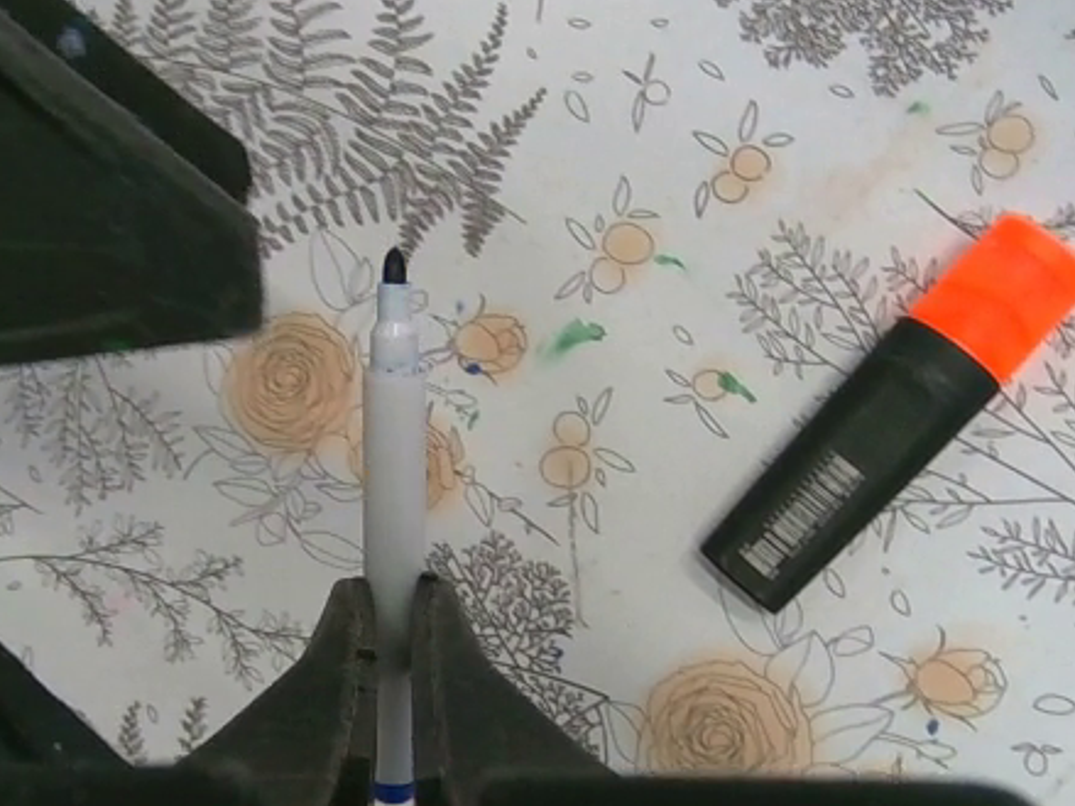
How wide is the bright orange cap, for grasping purposes?
About 1.3 inches, judging by the image.
